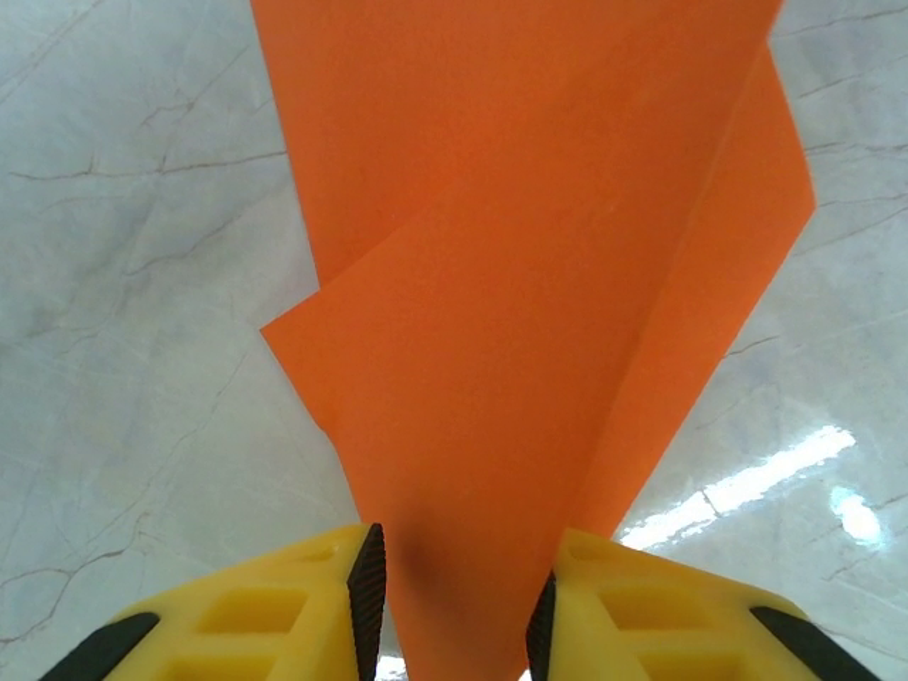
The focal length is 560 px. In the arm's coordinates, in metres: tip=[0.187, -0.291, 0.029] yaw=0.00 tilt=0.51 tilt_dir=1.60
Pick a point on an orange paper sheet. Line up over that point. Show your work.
Orange paper sheet: pixel (484, 145)
Spot straight below the gripper: (450, 547)
Gap right in the picture ≈ 0.007 m
Gap up in the picture ≈ 0.073 m
Picture right, in the arm's axes = (cos(yaw), sin(yaw)) = (cos(0.00), sin(0.00)) = (1.000, 0.000)
Picture up, in the arm's axes = (-sin(yaw), cos(yaw)) = (0.000, 1.000)
Move = gap right · picture right + gap up · picture up = 0.007 · (1.000, 0.000) + 0.073 · (0.000, 1.000) = (0.007, 0.073) m
New position = tip + move = (0.187, -0.291) + (0.007, 0.073) = (0.194, -0.218) m
Length of the move = √(0.007² + 0.073²) = 0.073 m
Lined up to begin with (within 0.02 m)? 0.073 ≥ 0.02, so no
